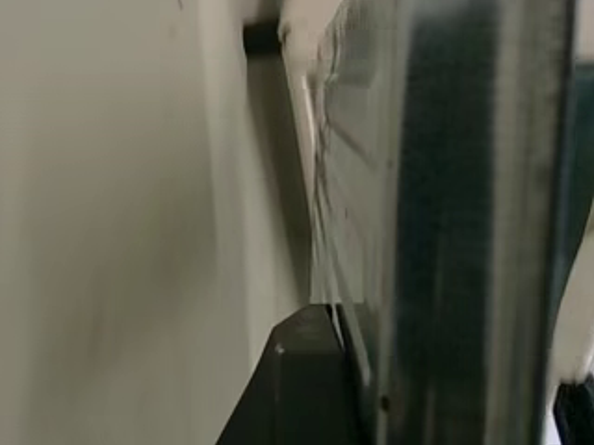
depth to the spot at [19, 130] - 10.2 cm
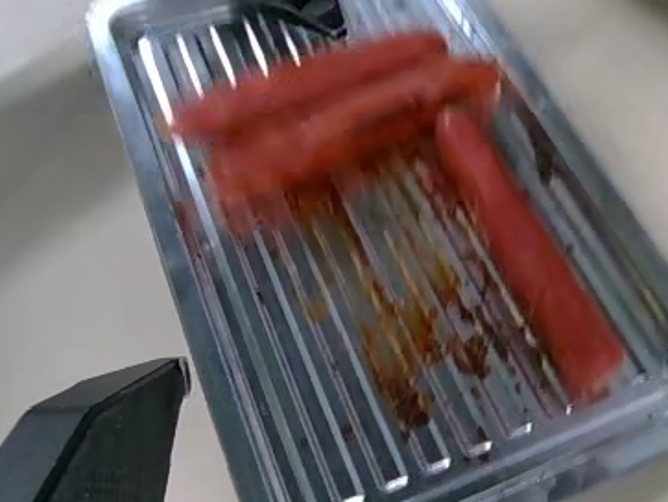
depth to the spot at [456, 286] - 22.2 cm
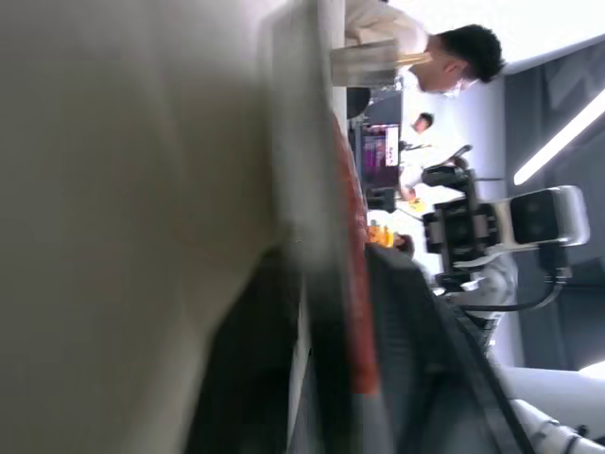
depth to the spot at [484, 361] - 6.3 cm
